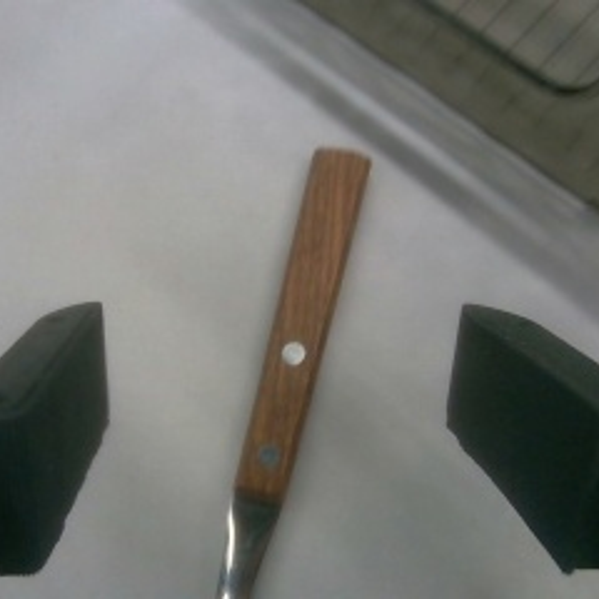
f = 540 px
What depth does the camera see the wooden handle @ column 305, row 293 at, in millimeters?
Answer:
The wooden handle @ column 305, row 293 sits about 145 mm away.
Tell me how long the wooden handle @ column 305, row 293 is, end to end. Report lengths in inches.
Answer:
Probably 4 in.
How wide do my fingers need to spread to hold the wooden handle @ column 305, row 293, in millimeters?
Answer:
Best guess: 14 mm.
